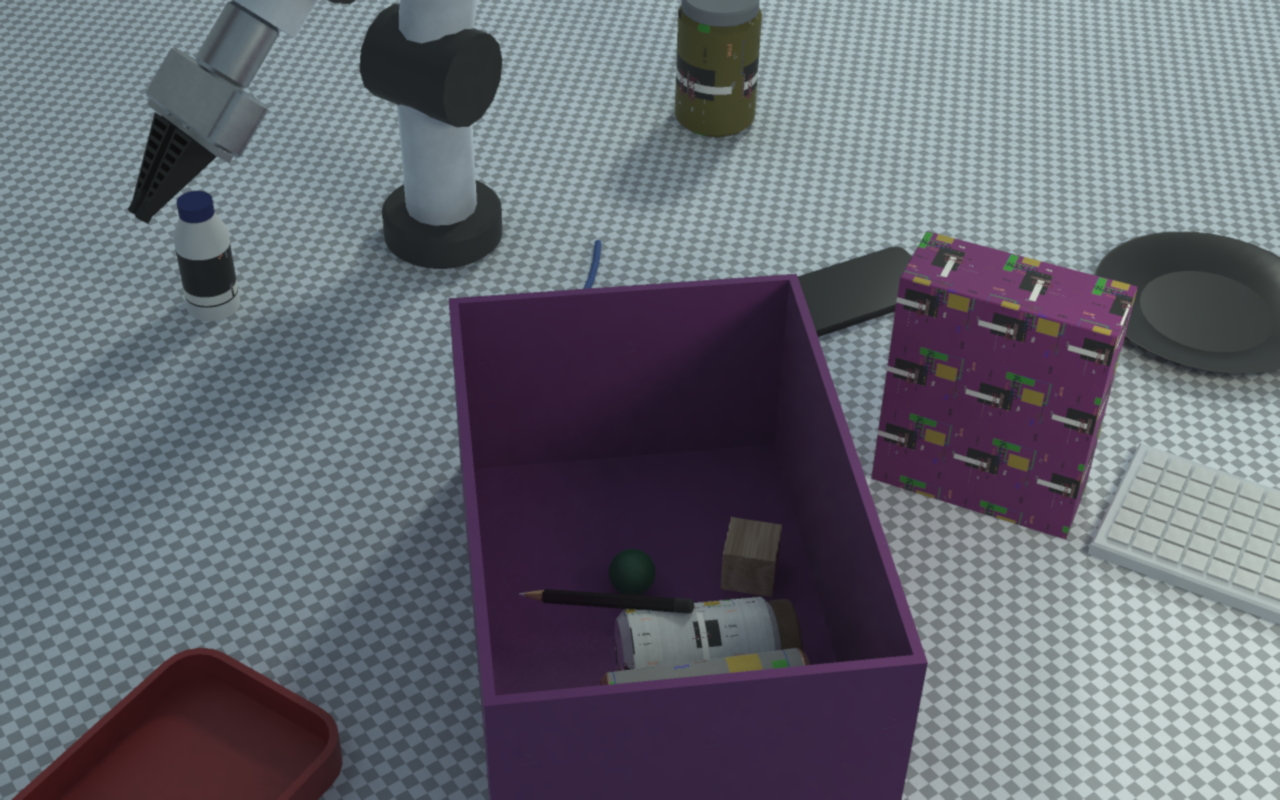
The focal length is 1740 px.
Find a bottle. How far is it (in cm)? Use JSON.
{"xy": [205, 258], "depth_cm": 147.3}
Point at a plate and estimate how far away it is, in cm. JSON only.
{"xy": [1201, 299], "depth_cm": 155.6}
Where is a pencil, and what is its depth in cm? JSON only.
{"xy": [612, 600], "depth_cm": 117.8}
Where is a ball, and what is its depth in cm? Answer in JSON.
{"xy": [632, 572], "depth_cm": 125.5}
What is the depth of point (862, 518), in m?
1.12
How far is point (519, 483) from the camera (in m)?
1.36
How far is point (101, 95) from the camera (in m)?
1.79
